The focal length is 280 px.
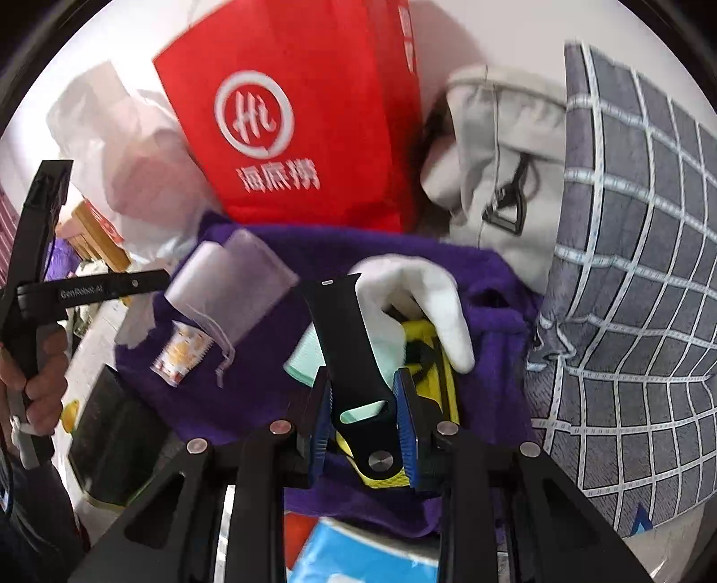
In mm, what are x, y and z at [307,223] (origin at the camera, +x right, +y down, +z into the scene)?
(-58, -82, 265)

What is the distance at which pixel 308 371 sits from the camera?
0.171 m

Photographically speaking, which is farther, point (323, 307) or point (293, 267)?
point (293, 267)

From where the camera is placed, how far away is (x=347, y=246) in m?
0.250

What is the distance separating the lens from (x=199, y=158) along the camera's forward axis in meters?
0.237

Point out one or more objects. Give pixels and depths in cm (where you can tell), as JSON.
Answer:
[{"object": "glove", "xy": [417, 296], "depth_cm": 15.9}, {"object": "black watch strap", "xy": [347, 350], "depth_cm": 11.6}, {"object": "blue box", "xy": [359, 556]}, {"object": "grey checked cushion", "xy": [628, 269]}, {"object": "dark box", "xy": [112, 440]}, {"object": "beige bag", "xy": [502, 157], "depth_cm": 16.3}]

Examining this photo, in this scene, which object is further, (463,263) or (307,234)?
(307,234)

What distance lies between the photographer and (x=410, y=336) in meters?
0.171

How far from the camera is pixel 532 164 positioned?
14.8 centimetres

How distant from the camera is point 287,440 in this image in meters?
0.070

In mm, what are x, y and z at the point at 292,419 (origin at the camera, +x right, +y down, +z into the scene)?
(-23, 36, 81)

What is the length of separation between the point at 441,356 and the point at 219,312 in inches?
7.57

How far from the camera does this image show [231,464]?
61mm

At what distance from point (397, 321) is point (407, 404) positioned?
88 millimetres

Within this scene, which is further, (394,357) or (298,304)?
(298,304)

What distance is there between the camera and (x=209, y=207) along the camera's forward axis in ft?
1.010

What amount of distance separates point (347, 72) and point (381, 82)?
0.079ft

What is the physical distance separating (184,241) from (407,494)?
0.370 metres
